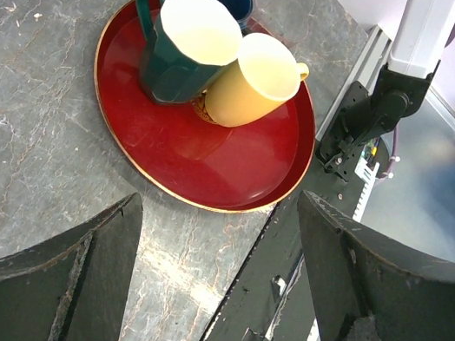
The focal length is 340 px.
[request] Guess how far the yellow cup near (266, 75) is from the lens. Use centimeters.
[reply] About 35.4 cm.
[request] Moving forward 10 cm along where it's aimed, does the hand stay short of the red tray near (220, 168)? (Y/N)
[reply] Y.
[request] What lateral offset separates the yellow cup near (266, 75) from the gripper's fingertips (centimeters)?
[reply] Right 4.6 cm.
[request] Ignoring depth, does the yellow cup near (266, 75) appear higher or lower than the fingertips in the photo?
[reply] Higher.
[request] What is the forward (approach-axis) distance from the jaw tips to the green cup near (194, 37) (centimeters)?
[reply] About 19.8 cm.
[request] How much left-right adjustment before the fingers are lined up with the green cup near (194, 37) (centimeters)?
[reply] Left 2.4 cm.
